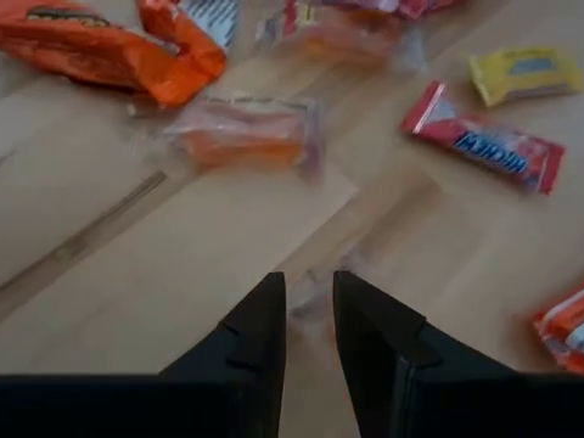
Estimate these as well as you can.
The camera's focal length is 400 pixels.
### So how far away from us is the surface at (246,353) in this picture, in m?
0.06 metres.

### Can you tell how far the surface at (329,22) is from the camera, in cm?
16 centimetres.

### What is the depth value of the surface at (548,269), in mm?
152 millimetres.

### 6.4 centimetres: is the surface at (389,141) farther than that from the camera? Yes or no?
Yes.

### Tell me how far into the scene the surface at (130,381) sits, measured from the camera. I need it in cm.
3 centimetres.

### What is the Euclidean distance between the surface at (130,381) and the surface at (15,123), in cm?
14 centimetres.

